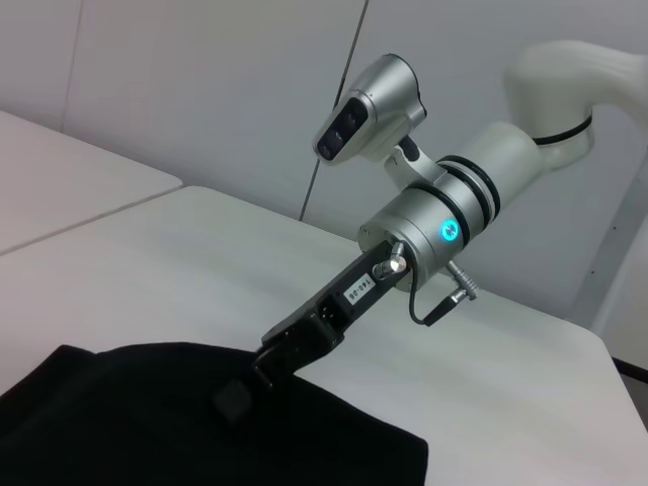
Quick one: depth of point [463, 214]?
About 17 in.
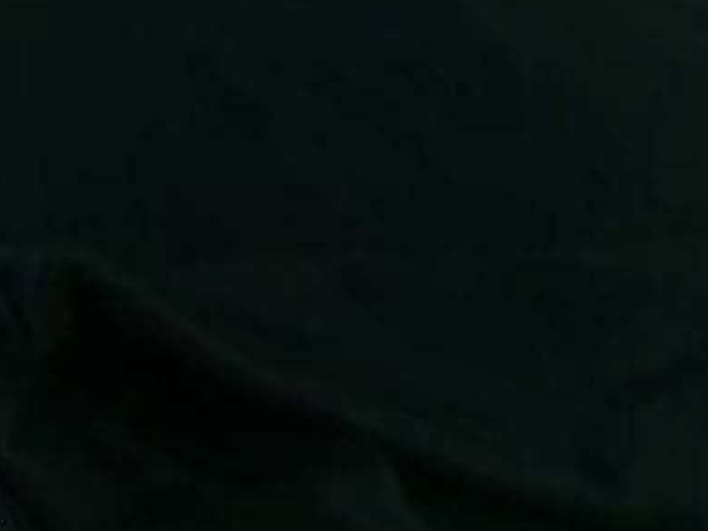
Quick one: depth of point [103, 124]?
About 12 in.
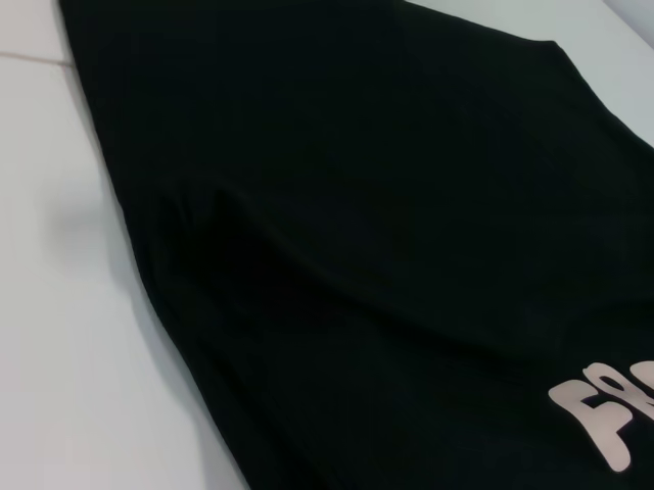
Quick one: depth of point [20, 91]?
About 11 in.
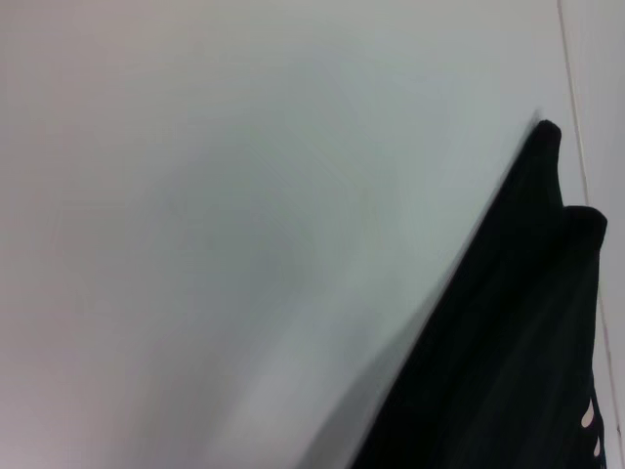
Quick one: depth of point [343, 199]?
About 7 in.
